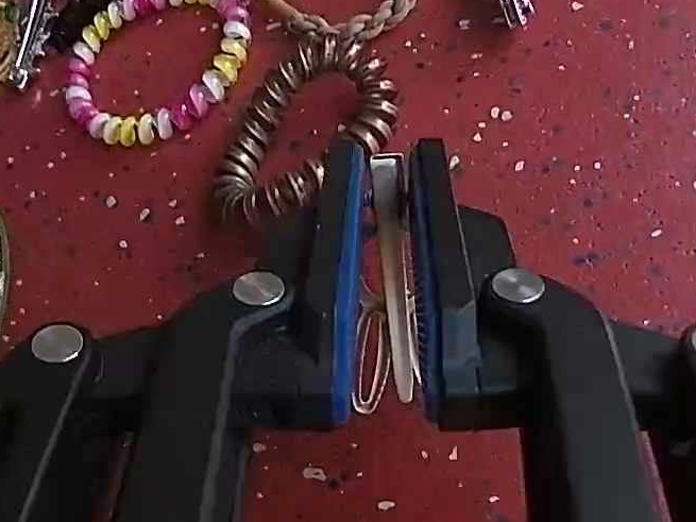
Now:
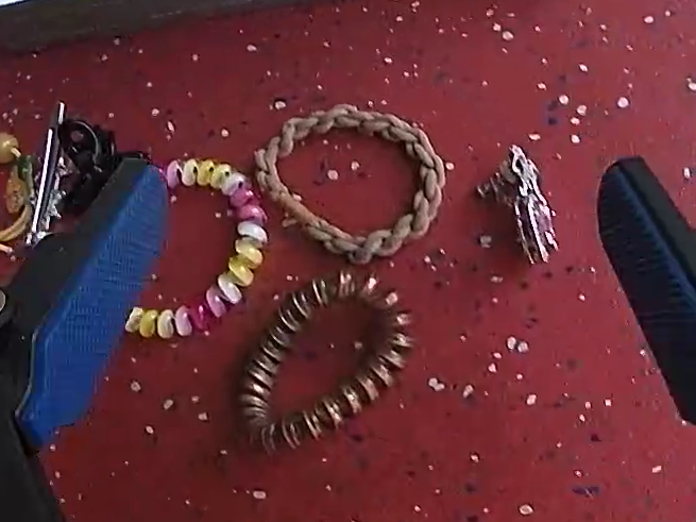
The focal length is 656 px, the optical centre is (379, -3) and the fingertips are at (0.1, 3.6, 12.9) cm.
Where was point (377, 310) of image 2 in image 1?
[360, 83]
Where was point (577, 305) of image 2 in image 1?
[558, 75]
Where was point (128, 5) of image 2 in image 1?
out of view
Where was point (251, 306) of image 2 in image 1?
[234, 105]
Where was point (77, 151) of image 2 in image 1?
out of view
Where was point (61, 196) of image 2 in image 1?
[48, 29]
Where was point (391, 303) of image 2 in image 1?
[374, 69]
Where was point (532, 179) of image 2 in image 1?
out of view
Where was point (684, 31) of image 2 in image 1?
out of view
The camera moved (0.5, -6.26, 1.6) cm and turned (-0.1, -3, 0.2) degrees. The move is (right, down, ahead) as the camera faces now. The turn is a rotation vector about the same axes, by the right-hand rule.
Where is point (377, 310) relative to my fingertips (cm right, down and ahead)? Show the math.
Same point in image 1: (360, 83)
Lens distortion: too large to triangulate
Estimated depth ≈ 16.4 cm
Right of the camera ≈ 0.0 cm
Down from the camera ≈ 8.5 cm
Offset = (right, down, depth) − fingertips = (0.0, 8.5, 16.4) − (0.1, 3.6, 12.9) = (-0.1, 4.9, 3.5) cm
Between the fingers? no
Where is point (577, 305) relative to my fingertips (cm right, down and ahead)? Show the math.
Same point in image 1: (558, 75)
Lens distortion: too large to triangulate
Estimated depth ≈ 15.8 cm
Right of the camera ≈ 5.4 cm
Down from the camera ≈ 8.4 cm
Offset = (right, down, depth) − fingertips = (5.4, 8.4, 15.8) − (0.1, 3.6, 12.9) = (5.3, 4.8, 2.9) cm
Between the fingers? no
